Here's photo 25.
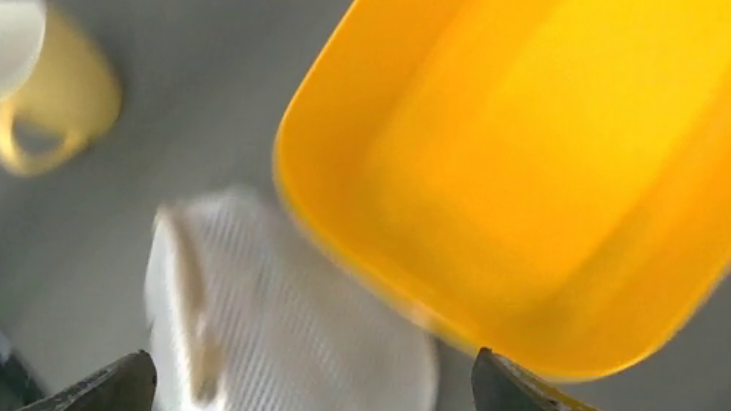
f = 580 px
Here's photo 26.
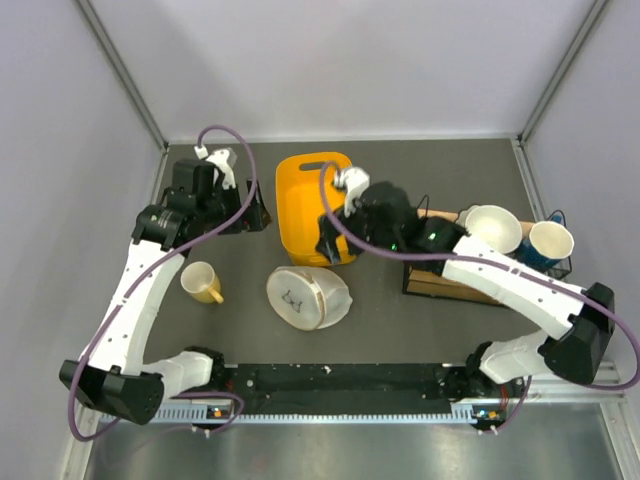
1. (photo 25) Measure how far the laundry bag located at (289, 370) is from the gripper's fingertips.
13.6 centimetres
